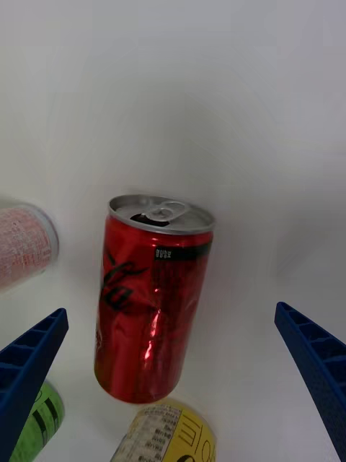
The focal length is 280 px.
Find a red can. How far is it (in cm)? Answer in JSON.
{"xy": [153, 300], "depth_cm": 12.6}
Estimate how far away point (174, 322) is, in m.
0.134
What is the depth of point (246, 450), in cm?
19.2
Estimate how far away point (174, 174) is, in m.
0.159
